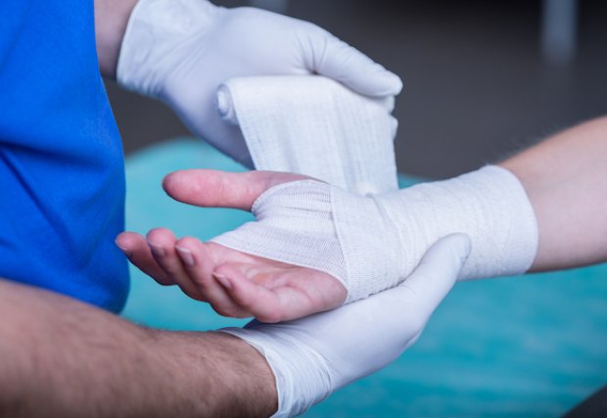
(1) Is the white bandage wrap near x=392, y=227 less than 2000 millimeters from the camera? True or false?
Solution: true
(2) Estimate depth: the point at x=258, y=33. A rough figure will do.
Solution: The distance from the camera to the point at x=258, y=33 is 793 millimeters.
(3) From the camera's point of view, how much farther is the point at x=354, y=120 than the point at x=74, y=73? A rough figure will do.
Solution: Relative to the point at x=74, y=73, the point at x=354, y=120 is further back by 145 millimeters.
